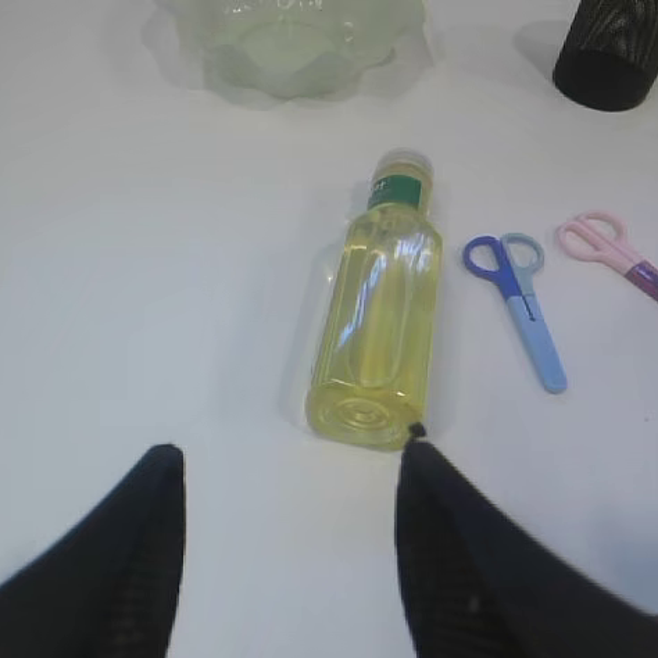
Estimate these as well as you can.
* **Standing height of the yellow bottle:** 59 mm
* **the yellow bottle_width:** 58 mm
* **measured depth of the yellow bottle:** 347 mm
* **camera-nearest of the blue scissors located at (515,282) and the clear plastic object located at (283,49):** The blue scissors
